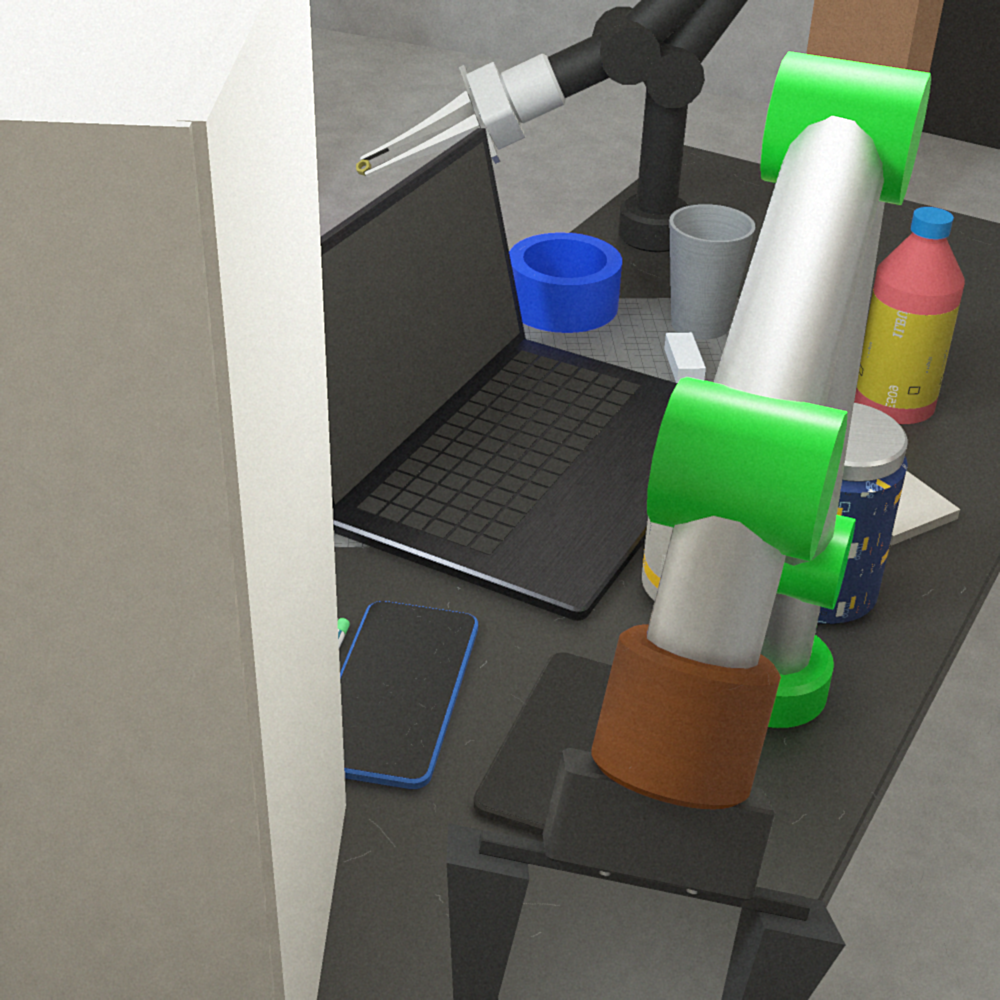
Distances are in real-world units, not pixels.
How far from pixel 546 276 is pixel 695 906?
654mm

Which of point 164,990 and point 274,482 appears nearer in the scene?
point 274,482

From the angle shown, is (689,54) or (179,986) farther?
(689,54)

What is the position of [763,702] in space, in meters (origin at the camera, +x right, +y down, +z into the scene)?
(0.095, 0.073, 0.550)

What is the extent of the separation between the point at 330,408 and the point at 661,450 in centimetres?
58.0

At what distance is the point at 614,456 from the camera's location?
1.179m

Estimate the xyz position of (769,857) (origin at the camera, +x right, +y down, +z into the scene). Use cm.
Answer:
(15.5, 20.6, 87.5)

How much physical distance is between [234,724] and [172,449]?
0.124 metres

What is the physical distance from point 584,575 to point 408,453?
0.195m

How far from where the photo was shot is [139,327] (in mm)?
467

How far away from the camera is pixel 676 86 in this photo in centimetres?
139.4

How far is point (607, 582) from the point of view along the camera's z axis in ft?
3.467

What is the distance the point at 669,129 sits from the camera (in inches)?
56.21

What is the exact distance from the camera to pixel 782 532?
0.534 meters

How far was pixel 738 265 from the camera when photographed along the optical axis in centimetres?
131.1

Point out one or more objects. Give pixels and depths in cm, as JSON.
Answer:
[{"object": "cup", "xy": [707, 267], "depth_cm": 130.3}, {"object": "block", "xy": [684, 356], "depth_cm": 129.5}]

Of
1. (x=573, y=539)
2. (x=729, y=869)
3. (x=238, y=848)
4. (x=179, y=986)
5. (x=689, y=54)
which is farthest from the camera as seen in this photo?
(x=689, y=54)

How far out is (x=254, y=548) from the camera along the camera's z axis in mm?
541
